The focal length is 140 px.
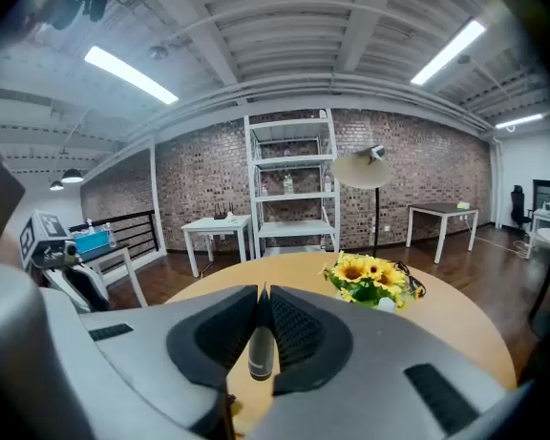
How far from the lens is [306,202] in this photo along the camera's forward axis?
2253mm

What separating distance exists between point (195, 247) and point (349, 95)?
13.159 ft

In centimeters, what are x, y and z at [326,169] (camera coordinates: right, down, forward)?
(79.3, -76.9, 208.8)

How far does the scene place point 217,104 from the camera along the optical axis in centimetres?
178.4

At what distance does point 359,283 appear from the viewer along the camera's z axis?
261 mm

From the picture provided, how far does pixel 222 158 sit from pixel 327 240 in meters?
2.241

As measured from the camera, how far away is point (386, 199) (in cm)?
213.8

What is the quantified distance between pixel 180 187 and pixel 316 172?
2.482 m

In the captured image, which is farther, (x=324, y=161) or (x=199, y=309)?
(x=324, y=161)

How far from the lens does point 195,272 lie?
1.812 meters

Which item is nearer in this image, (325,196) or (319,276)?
(319,276)

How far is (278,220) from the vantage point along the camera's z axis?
2.338m

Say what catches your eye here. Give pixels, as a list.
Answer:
- dark teal bottle (261, 351)

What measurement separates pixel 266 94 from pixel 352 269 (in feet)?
8.022

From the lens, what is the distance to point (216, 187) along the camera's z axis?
2.349 metres

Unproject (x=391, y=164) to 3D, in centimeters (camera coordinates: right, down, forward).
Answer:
(200.3, -91.3, 202.6)

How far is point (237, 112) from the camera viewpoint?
2038mm

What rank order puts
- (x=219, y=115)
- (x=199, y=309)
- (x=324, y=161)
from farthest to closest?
(x=219, y=115)
(x=324, y=161)
(x=199, y=309)
